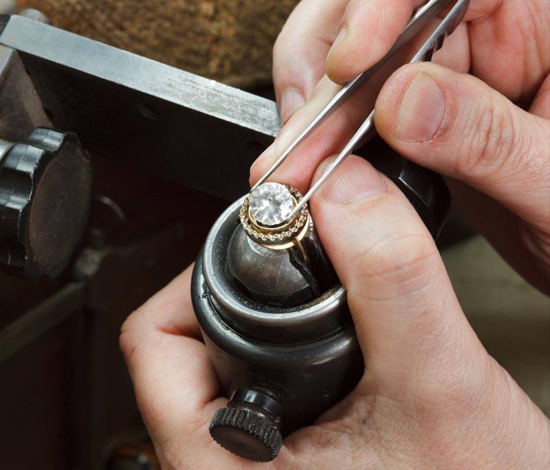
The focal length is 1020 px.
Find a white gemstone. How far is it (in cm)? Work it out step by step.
Position in the image: (271, 204)
Opposite edges: (253, 216), (289, 190)
Span in pixels = sqrt((289 - 253)^2 + (216 - 190)^2) = 44 px
Real span: about 1.0 cm
Distance = focal length * real span / span in pixels = 1020 * 1.0 / 44 = 23.2 cm
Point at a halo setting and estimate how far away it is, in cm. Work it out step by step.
Position in the image: (273, 216)
Opposite edges: (245, 198), (304, 235)
Span in pixels = sqrt((304 - 245)^2 + (235 - 198)^2) = 70 px
Real span: about 1.6 cm
Distance = focal length * real span / span in pixels = 1020 * 1.6 / 70 = 23.3 cm
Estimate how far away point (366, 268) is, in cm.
23.2
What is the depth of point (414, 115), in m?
0.25
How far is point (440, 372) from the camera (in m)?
0.24
